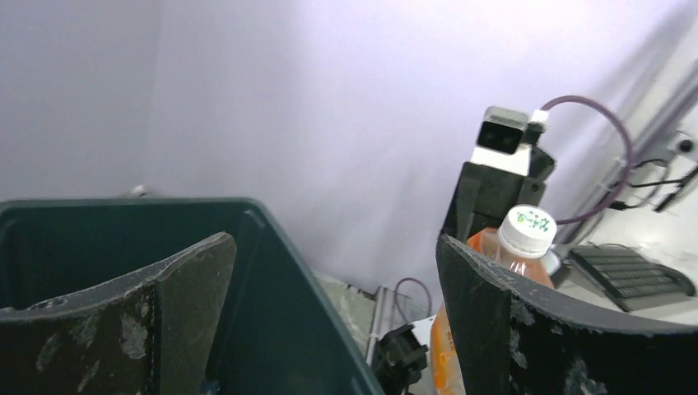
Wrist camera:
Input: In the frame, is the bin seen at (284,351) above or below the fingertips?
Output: Below.
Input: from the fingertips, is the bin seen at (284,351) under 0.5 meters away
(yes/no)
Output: Yes.
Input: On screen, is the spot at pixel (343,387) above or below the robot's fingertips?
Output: Below.
